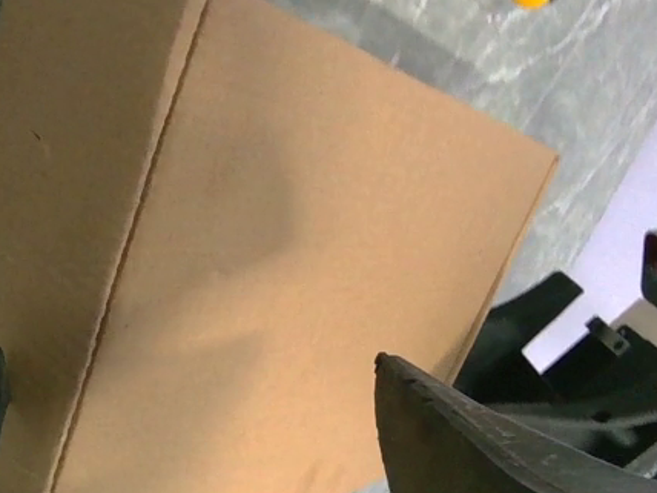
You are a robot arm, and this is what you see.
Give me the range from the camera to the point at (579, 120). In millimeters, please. 573
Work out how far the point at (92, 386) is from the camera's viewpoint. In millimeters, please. 135
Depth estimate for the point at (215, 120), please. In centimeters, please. 13.4
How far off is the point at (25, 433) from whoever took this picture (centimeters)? 13.9
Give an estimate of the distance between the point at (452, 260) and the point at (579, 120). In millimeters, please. 340
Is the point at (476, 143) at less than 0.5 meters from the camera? yes
